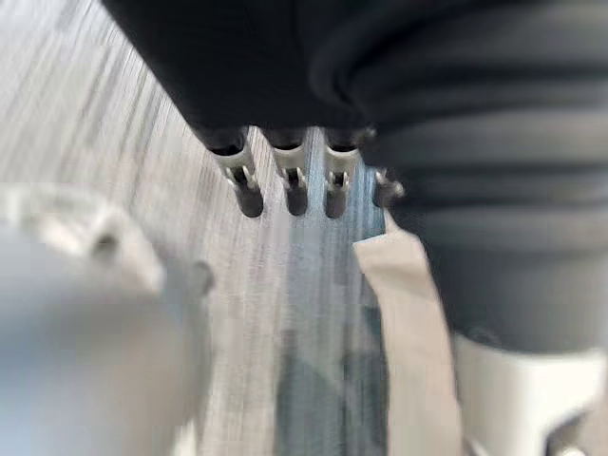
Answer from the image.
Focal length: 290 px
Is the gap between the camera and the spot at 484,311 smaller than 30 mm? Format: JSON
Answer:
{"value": false}
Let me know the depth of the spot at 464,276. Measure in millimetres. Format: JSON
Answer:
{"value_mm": 64}
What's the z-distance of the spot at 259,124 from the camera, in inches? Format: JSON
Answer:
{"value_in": 3.6}
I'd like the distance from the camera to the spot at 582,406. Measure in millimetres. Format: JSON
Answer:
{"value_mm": 89}
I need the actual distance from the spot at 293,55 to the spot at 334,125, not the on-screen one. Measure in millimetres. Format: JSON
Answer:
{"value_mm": 29}
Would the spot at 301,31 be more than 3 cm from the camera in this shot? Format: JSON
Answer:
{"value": true}
